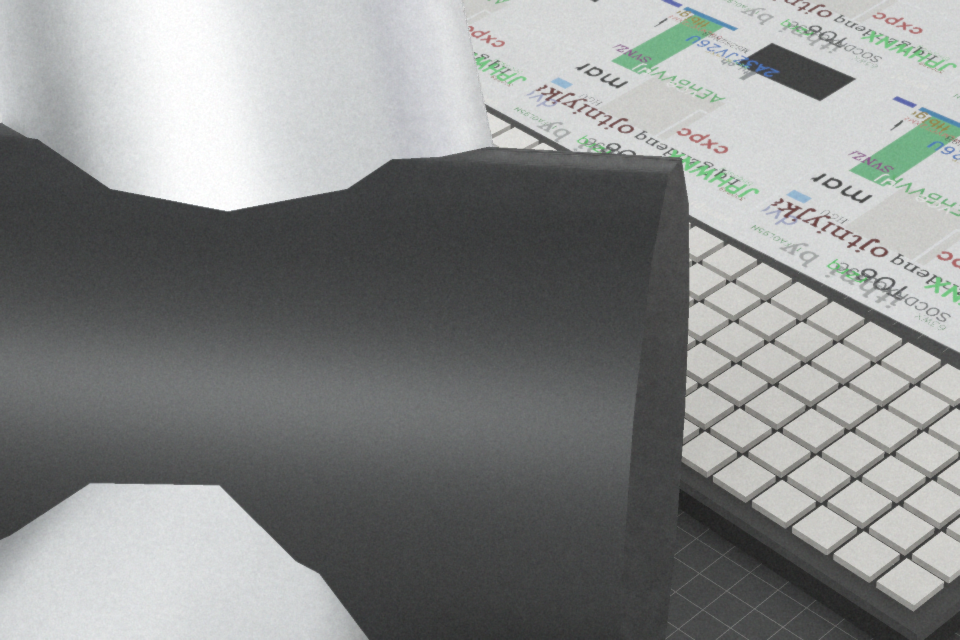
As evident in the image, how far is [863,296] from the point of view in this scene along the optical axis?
2.162m

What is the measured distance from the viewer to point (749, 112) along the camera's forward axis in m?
2.464

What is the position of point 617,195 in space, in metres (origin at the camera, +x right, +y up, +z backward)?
(0.018, 0.017, -0.275)

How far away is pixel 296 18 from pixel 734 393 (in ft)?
1.694

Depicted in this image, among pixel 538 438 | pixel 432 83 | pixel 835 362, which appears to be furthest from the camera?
pixel 835 362

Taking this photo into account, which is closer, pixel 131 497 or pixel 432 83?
pixel 131 497

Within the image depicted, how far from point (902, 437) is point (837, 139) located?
1.692 meters

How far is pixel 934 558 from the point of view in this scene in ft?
2.313

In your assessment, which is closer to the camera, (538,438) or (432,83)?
(538,438)

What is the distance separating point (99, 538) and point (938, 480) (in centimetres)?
52.7

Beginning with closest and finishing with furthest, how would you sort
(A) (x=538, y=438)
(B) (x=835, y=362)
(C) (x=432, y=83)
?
(A) (x=538, y=438) < (C) (x=432, y=83) < (B) (x=835, y=362)

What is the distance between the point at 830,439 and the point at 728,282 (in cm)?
10.7

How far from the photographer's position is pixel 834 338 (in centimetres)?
80.8

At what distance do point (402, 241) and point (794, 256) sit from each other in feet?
6.525

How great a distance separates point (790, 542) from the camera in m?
0.719

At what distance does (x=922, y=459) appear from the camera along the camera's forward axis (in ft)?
2.447

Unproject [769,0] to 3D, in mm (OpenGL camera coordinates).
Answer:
(379, 419, -2681)

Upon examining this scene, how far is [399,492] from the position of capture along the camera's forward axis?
0.257 metres

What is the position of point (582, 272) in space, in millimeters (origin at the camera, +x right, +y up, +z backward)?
(13, 6, -262)

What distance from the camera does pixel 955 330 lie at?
6.918ft

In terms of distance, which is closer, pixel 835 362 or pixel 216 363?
pixel 216 363

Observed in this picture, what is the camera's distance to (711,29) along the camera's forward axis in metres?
2.628
